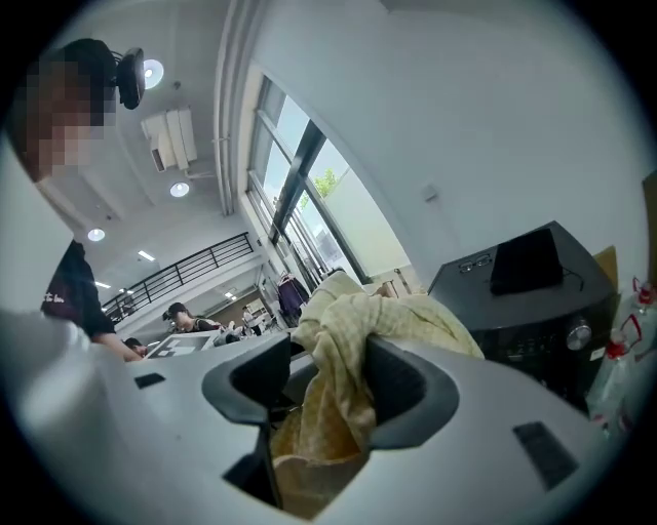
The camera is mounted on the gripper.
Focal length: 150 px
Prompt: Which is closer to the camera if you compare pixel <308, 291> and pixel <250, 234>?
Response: pixel <308, 291>

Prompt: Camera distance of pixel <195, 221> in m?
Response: 4.15

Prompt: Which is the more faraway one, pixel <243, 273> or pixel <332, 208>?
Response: pixel <243, 273>

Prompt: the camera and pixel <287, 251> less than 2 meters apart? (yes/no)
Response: No.

